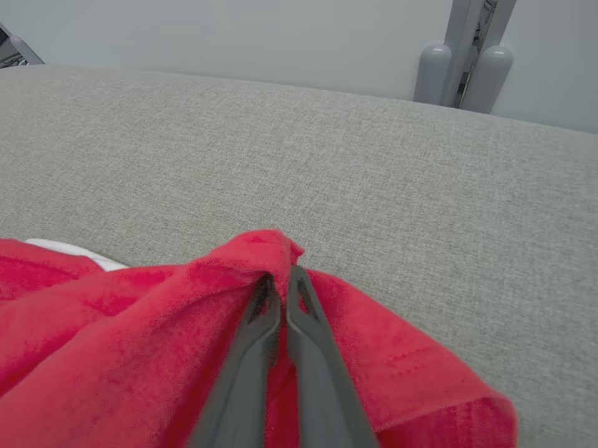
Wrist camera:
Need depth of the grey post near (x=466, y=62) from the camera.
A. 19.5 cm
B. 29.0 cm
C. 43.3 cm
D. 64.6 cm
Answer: C. 43.3 cm
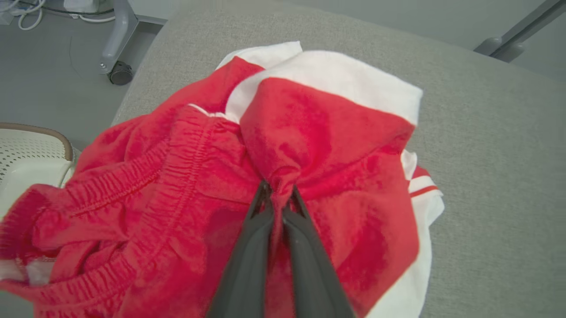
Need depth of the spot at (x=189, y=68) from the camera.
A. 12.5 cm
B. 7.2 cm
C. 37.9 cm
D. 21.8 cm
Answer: D. 21.8 cm
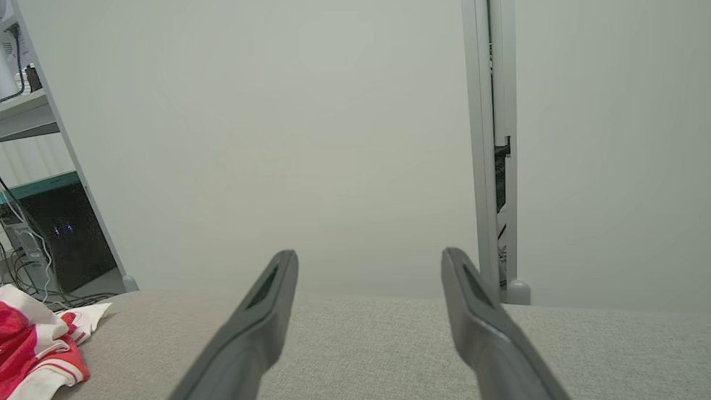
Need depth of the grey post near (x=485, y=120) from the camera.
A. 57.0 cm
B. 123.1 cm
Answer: A. 57.0 cm
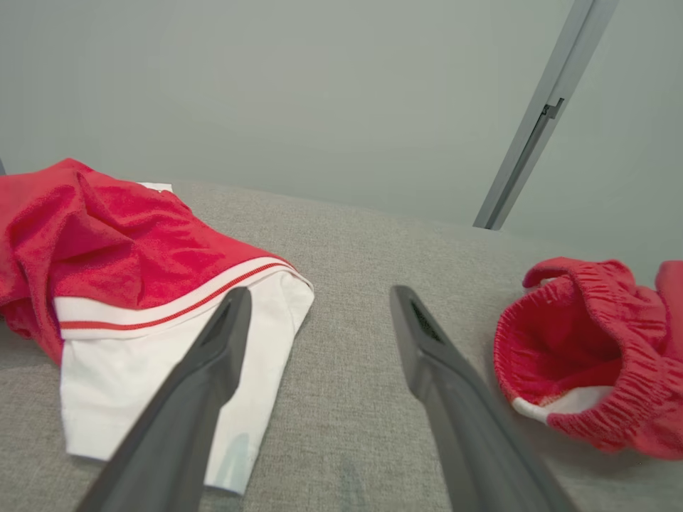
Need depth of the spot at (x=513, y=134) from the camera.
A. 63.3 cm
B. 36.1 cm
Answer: A. 63.3 cm
